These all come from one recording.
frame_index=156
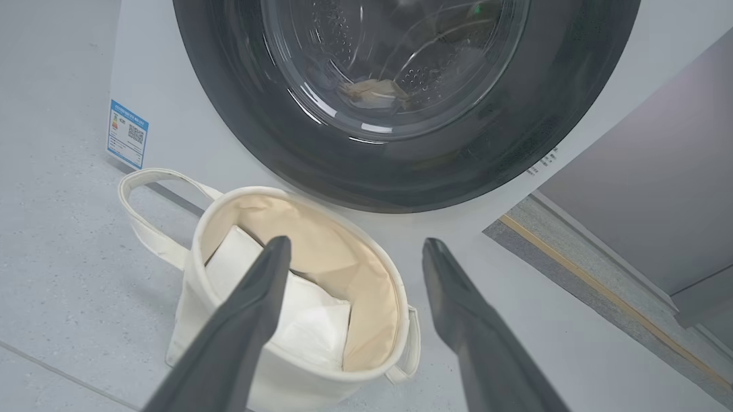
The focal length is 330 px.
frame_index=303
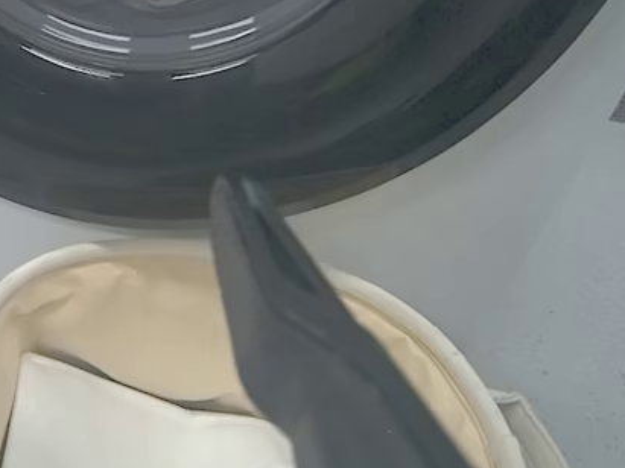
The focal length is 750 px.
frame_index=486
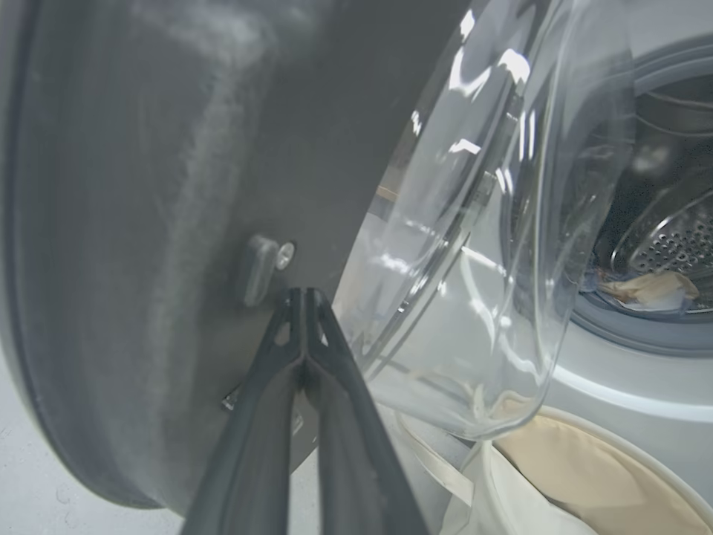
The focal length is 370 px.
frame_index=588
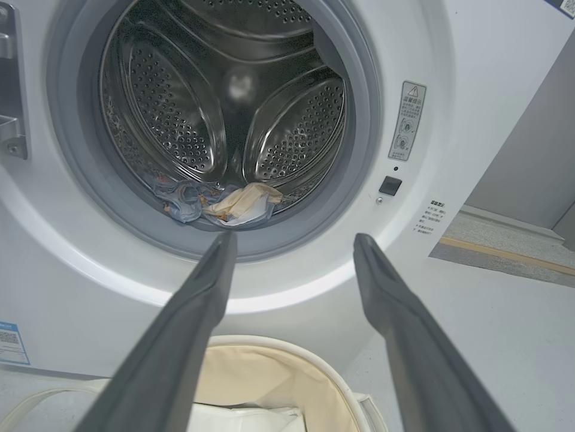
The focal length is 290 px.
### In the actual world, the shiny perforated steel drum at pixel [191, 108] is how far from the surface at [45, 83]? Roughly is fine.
0.34 m

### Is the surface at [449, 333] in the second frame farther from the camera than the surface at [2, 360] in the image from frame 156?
Yes

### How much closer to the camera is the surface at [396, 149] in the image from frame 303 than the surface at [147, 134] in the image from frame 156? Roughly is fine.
0.10 m

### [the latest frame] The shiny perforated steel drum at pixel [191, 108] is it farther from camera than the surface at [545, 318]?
No

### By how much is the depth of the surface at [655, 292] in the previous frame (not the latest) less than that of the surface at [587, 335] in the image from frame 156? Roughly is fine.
0.64 m

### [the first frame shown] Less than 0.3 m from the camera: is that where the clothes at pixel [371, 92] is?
No

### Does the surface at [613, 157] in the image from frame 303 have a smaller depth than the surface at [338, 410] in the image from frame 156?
No

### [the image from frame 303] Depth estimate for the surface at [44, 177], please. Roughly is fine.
0.43 m

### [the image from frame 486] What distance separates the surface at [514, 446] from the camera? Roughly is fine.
0.53 m

